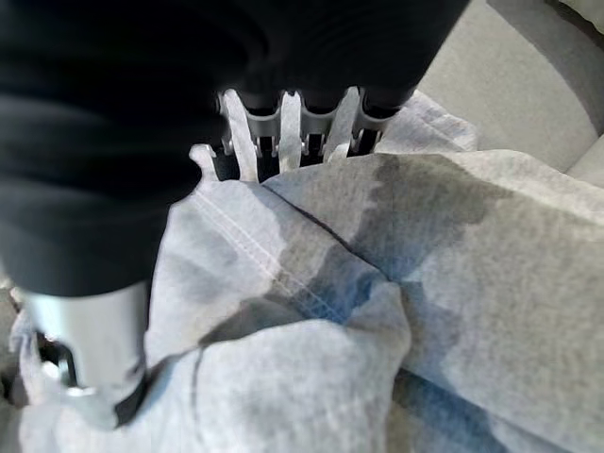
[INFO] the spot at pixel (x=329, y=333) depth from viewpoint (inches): 3
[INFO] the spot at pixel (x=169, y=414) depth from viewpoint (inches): 3
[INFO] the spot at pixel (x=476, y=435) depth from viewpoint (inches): 3
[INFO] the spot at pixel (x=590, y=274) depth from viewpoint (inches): 3
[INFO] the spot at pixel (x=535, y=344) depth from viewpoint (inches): 3
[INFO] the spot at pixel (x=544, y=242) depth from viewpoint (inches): 4
